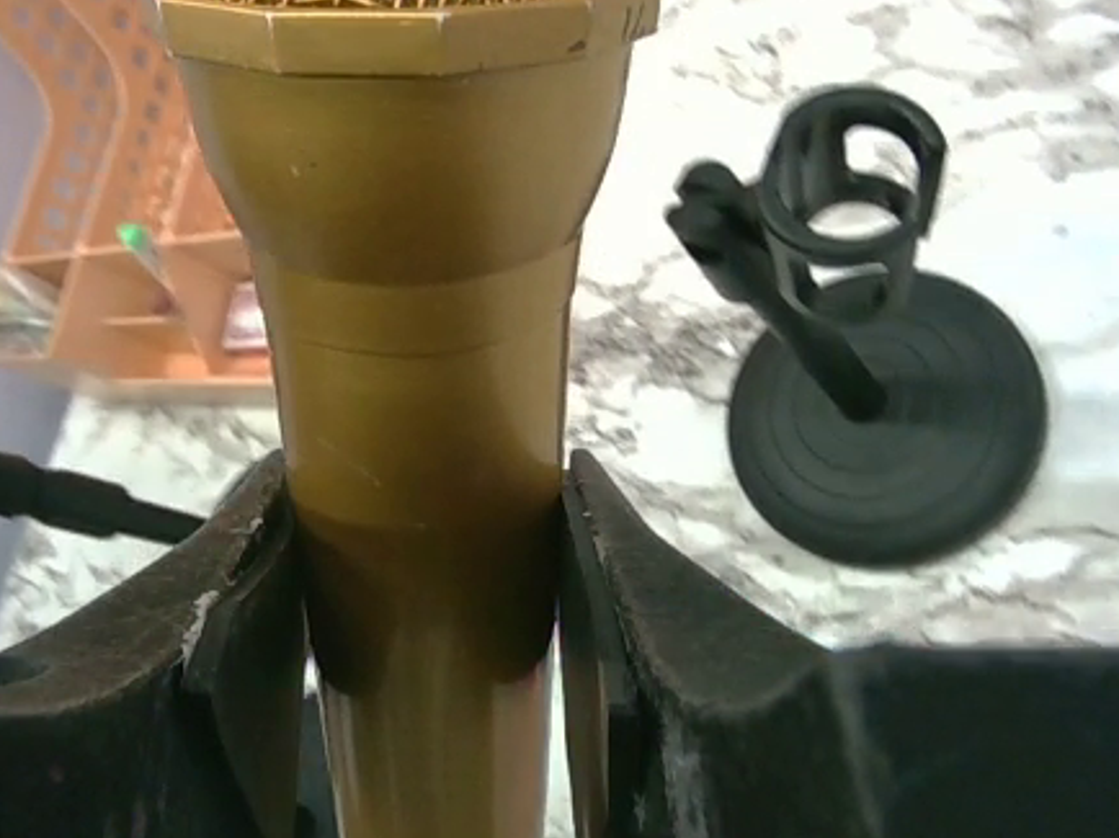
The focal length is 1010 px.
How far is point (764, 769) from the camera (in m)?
0.037
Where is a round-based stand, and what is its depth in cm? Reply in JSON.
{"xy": [890, 491], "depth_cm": 35.1}
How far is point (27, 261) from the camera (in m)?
0.604
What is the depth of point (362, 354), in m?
0.098
